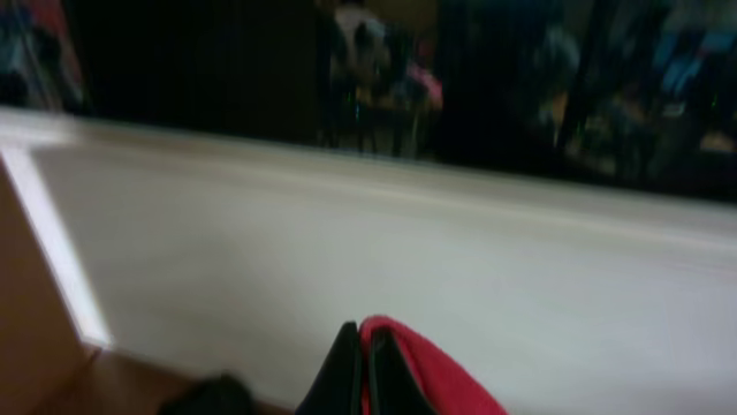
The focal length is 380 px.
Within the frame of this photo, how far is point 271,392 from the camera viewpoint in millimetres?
559

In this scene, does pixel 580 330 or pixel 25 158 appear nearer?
pixel 580 330

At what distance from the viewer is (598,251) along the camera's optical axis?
1.054 ft

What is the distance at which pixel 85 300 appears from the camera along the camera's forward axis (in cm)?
58.5

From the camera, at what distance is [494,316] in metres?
0.382

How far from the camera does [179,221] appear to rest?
45.8 centimetres

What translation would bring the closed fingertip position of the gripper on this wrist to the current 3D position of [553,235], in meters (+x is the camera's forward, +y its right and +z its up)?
(0.232, 0.162, 0.010)

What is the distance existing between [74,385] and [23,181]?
324 mm

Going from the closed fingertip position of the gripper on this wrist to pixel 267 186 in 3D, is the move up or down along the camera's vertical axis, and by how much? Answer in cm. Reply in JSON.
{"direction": "up", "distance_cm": 5.7}

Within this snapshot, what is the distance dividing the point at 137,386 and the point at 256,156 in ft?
1.458

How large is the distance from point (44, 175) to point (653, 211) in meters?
0.700

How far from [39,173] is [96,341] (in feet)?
1.003

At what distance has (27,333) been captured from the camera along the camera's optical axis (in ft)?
1.677

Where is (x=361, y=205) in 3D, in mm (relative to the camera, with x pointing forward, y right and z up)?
(372, -8, 3)

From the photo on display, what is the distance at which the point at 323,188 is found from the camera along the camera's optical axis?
0.379 meters

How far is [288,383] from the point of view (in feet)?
1.756

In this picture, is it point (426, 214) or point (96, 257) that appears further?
point (96, 257)

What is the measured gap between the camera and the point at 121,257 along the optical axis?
52.2cm

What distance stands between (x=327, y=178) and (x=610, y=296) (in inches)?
11.27

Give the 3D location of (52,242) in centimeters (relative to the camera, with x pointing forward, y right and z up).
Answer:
(52.2, -44.8, -4.8)

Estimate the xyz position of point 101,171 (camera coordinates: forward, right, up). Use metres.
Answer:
(0.458, -0.331, 0.046)

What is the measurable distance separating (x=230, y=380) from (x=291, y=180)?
0.354m

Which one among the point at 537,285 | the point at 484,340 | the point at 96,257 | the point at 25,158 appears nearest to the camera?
the point at 537,285

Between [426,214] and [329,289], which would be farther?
[329,289]

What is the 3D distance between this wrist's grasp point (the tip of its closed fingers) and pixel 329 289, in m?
0.345

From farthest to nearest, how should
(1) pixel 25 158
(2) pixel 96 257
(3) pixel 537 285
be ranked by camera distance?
(2) pixel 96 257 → (1) pixel 25 158 → (3) pixel 537 285

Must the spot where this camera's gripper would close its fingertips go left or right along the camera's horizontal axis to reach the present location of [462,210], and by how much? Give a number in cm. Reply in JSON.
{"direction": "right", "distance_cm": 8.6}
